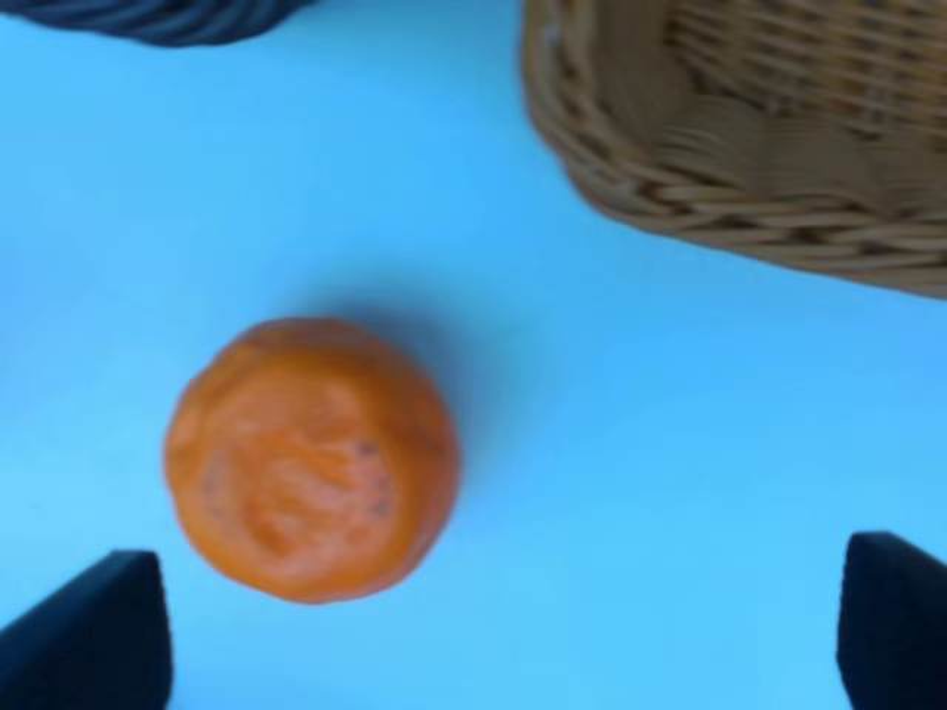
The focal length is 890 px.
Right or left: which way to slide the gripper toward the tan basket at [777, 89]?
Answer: Going by the photo, right.
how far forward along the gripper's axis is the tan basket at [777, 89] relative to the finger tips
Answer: 14.3 cm in the pointing direction.
